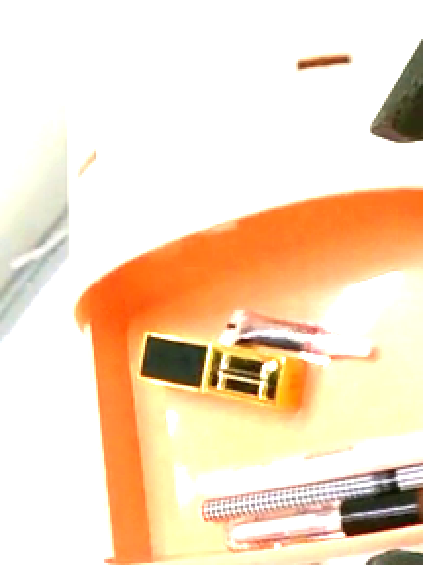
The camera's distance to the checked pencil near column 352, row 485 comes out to 28.0 cm.
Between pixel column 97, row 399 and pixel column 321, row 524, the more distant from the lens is pixel column 97, row 399.
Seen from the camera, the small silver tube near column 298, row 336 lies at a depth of 30.6 cm.
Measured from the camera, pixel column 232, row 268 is 33.1 cm away.
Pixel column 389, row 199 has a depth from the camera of 26.3 cm.
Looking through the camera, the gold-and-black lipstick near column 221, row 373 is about 30.7 cm away.
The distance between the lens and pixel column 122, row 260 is 28.2 cm.
